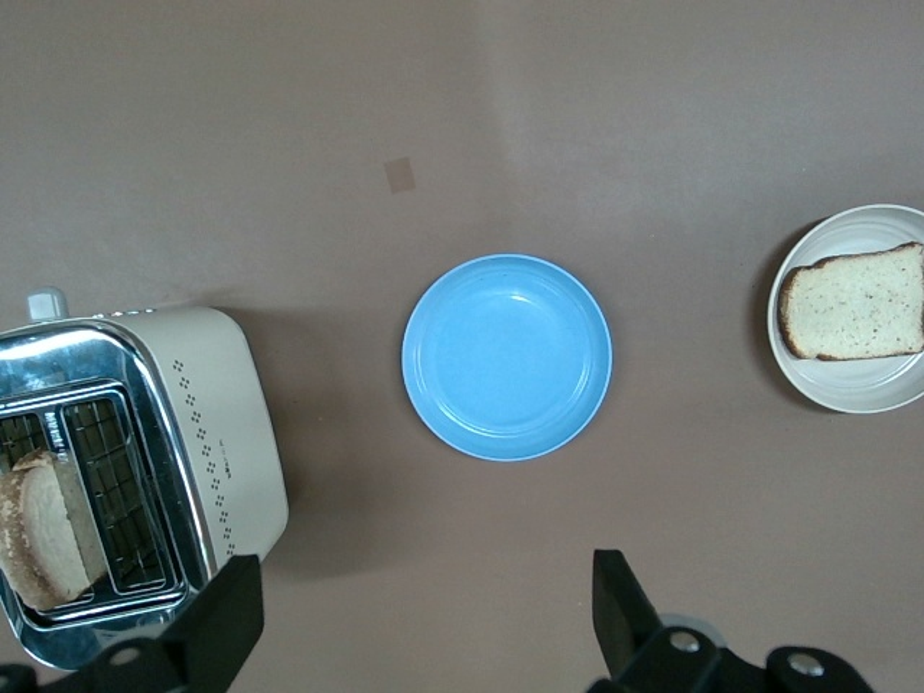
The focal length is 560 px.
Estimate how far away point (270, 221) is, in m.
0.536
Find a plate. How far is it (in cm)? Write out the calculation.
Location: (508, 347)
Edges: (403, 358), (611, 358)
Size in pixels = 611 − 403 = 208 px
True size ≈ 19.9 cm
Distance from the camera = focal length × true size / size in pixels = 560 × 19.9 / 208 = 53.6 cm
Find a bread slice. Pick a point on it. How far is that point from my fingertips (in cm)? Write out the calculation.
Where the fingertips would meet: pixel (431, 563), depth ≈ 16.4 cm
Bread slice: pixel (848, 306), depth ≈ 53.1 cm
Forward = object depth − fingertip depth = 53.1 − 16.4 = 36.7 cm
Right of the fingertips ≈ 37.5 cm
Down from the fingertips ≈ -10.6 cm
Distance = √(forward² + right² + down²) = √(36.7² + 37.5² + (-10.6)²) = 53.5 cm
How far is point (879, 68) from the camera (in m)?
0.520
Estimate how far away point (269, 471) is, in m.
0.515
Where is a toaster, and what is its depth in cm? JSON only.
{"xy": [142, 397], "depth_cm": 37.2}
